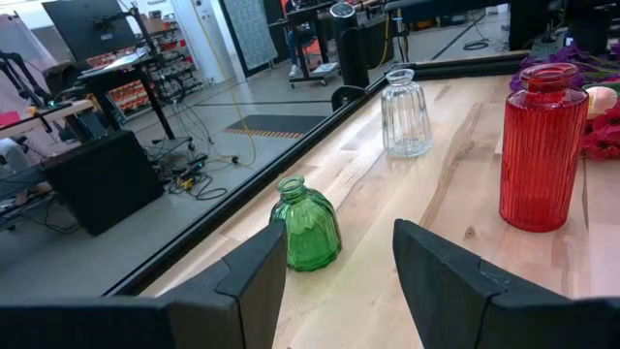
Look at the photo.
A ruler laid along the red vase would read about 0.14 m.
